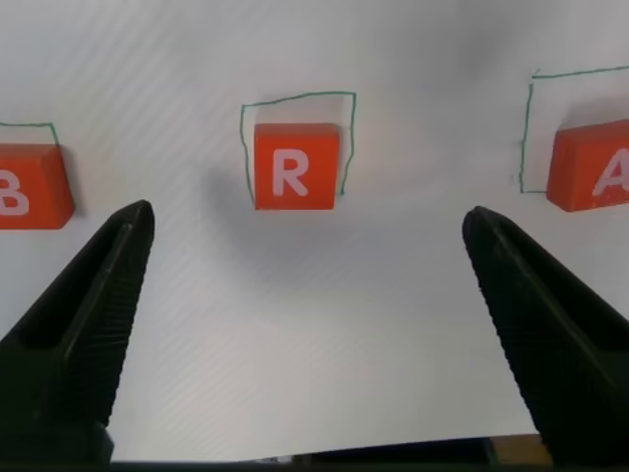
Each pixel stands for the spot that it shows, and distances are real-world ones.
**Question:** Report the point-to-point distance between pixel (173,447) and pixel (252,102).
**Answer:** about 7.8 inches

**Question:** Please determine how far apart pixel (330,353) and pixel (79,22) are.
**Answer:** about 6.9 inches

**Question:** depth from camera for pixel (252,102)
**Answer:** about 6.0 inches

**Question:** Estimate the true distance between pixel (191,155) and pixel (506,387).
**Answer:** about 8.2 inches

